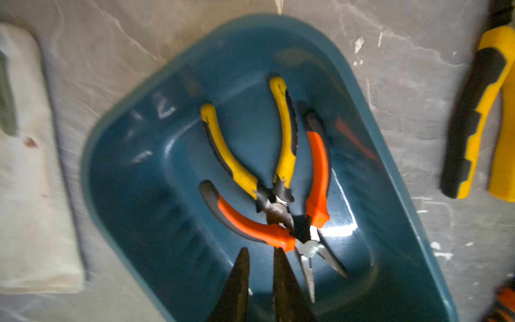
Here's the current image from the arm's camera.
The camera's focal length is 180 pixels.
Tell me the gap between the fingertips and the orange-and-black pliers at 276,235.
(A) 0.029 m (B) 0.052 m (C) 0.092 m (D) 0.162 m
B
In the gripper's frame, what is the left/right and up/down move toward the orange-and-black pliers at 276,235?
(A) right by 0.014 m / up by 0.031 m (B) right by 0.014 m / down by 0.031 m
B
